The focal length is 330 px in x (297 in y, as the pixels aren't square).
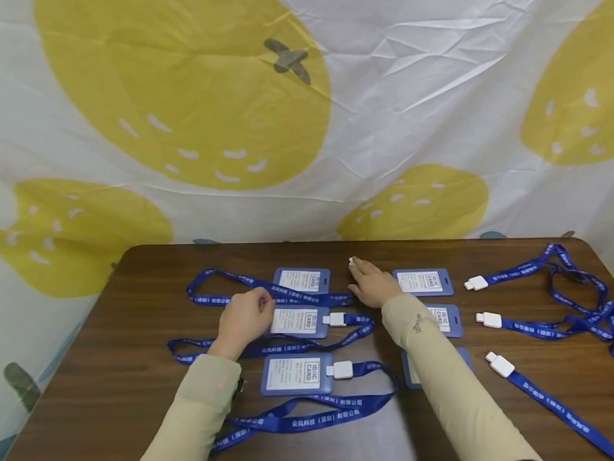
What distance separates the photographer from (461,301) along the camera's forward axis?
1.906 ft

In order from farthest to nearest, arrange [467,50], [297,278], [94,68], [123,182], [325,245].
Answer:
[325,245]
[297,278]
[123,182]
[94,68]
[467,50]

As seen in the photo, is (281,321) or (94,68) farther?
(281,321)

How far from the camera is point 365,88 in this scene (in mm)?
405

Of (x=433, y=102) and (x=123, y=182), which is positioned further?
(x=123, y=182)

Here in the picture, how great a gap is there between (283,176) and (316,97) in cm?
15.2

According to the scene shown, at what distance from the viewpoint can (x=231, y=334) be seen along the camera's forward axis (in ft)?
1.467

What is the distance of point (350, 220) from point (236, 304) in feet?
0.924

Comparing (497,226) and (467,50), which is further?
(497,226)

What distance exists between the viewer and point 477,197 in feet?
1.926

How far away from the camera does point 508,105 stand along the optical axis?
42.1 cm

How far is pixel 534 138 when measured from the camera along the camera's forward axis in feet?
1.584

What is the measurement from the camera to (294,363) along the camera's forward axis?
532mm

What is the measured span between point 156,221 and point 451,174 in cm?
54.1

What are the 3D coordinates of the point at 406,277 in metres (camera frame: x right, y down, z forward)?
(0.195, 0.103, 0.629)

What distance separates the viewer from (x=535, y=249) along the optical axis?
0.646 meters

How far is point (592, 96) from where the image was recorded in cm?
42.7

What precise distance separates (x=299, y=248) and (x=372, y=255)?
161mm

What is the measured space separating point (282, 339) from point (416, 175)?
0.377 m

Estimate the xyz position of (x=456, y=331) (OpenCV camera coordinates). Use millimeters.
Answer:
(258, 193, 543)

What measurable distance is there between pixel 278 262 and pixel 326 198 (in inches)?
8.51

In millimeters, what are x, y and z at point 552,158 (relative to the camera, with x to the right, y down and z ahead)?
(407, -133, 504)

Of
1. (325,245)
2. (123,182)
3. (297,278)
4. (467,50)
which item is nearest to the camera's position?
(467,50)
